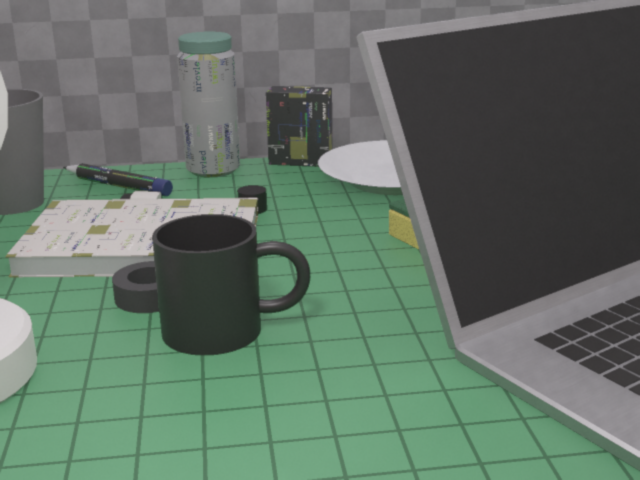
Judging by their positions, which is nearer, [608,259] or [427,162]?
[427,162]

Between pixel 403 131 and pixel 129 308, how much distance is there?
246mm

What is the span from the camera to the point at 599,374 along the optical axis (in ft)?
1.794

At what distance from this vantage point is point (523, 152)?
0.642m

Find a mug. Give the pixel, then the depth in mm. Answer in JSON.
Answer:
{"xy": [216, 282], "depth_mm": 580}

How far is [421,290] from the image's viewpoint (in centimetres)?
68.8

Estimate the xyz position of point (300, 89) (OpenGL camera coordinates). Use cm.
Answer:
(-2.2, 16.7, -96.6)

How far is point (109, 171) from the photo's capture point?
926mm

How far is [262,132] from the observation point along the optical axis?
1.325 meters

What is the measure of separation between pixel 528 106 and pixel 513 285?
0.138 m

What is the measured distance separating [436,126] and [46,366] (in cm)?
31.2

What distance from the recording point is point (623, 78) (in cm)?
71.1

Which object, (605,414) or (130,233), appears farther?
(130,233)

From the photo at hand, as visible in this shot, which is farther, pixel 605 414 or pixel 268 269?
pixel 268 269

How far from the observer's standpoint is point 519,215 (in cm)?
63.0

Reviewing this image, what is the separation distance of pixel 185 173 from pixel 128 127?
365 millimetres

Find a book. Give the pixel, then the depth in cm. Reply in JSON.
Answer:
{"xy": [106, 233], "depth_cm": 75.8}

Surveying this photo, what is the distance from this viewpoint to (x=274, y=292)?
2.259ft

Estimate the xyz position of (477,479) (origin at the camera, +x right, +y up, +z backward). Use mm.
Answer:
(85, -130, -473)
